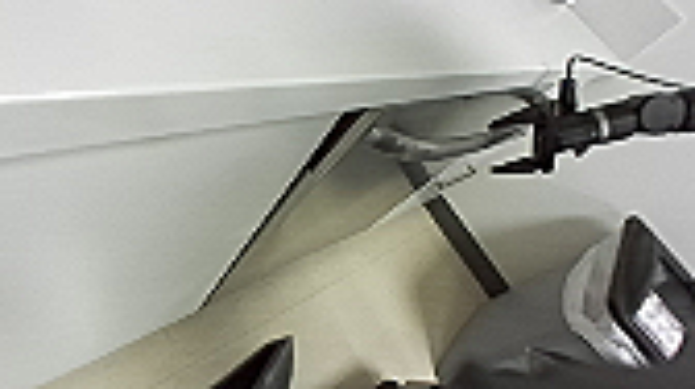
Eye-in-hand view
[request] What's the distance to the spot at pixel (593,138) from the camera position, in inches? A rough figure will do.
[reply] Approximately 23 in
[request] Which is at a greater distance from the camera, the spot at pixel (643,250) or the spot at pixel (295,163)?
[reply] The spot at pixel (643,250)
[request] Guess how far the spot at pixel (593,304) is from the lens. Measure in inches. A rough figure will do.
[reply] Approximately 35 in
